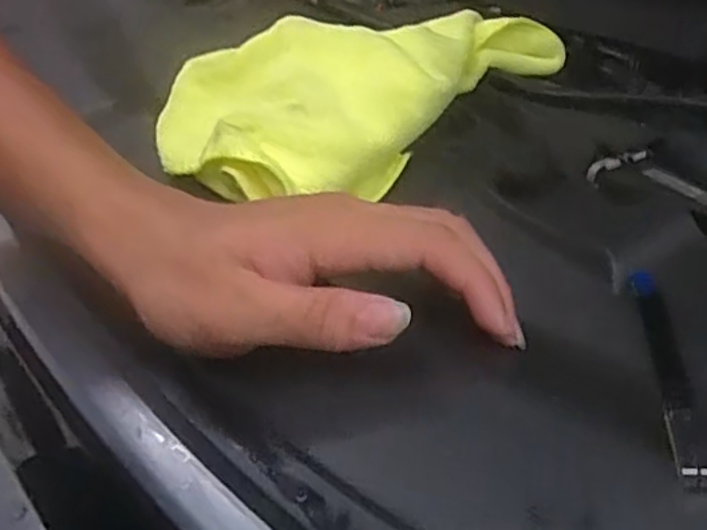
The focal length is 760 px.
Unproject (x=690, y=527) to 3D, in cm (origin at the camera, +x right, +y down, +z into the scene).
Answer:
(9.3, 7.3, 19.8)

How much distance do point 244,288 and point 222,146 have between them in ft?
0.48

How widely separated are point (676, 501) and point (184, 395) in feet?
0.62

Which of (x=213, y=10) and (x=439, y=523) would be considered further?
(x=213, y=10)

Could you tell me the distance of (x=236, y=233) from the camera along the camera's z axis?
292mm

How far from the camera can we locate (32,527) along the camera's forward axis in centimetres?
35.5

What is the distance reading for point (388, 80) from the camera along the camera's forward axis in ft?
1.47

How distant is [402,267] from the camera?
0.934 feet

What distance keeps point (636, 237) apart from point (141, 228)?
221 mm

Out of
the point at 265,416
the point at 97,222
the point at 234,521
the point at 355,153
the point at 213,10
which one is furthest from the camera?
the point at 213,10

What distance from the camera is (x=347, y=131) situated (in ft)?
1.41

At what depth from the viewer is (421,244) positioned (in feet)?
0.94

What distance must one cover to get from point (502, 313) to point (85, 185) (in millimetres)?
183

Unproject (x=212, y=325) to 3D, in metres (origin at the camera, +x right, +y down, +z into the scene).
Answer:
(-0.049, 0.022, 0.283)

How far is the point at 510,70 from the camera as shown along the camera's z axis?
51.7 centimetres

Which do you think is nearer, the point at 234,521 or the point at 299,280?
the point at 234,521

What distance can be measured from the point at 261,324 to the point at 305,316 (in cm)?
1.6

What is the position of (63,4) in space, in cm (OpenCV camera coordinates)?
(-30.7, -28.0, 88.2)

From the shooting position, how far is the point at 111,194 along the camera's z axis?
1.102ft

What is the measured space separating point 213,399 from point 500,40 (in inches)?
13.57

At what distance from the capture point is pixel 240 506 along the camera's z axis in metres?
0.26

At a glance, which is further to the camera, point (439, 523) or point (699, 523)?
point (439, 523)

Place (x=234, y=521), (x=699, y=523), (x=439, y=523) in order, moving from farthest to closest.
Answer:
1. (x=234, y=521)
2. (x=439, y=523)
3. (x=699, y=523)
